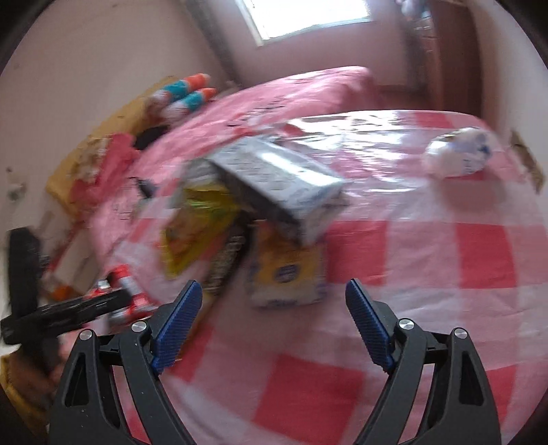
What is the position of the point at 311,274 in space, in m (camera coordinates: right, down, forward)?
(0.024, 0.032, 0.138)

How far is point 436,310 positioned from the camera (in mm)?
95

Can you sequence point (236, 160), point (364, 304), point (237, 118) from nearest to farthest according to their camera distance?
point (364, 304) < point (236, 160) < point (237, 118)

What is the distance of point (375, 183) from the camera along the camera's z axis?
0.598 ft

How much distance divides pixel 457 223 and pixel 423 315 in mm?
81

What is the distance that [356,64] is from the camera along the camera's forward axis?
5.447ft

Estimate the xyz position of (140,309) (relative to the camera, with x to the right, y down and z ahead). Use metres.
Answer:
(-0.127, 0.077, 0.156)

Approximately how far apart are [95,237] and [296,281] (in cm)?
112.5

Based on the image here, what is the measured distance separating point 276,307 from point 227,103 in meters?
1.662

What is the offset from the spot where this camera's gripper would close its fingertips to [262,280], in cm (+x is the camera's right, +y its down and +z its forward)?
(-1.1, 0.3, 2.0)

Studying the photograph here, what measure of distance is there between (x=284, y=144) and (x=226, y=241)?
0.184 meters

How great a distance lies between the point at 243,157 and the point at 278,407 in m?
0.196

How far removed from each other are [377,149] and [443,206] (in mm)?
111

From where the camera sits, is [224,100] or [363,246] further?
[224,100]

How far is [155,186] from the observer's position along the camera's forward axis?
0.598 metres

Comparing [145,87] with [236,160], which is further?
[145,87]

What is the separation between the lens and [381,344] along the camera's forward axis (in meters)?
0.064

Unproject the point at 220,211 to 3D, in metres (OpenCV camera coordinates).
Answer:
(-0.058, -0.016, 0.214)

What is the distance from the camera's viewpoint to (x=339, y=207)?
15.0 cm

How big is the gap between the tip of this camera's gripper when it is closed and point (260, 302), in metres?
0.026

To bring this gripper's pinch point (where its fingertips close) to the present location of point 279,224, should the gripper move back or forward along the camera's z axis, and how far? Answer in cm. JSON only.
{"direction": "forward", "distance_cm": 1.9}

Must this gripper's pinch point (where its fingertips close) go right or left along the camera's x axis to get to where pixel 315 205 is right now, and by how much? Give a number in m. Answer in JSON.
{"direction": "right", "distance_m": 0.024}

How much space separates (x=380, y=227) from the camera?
0.498 ft

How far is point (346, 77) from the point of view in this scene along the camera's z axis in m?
0.860

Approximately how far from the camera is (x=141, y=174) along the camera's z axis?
1050mm

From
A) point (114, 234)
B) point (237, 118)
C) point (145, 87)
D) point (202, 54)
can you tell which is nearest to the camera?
point (114, 234)
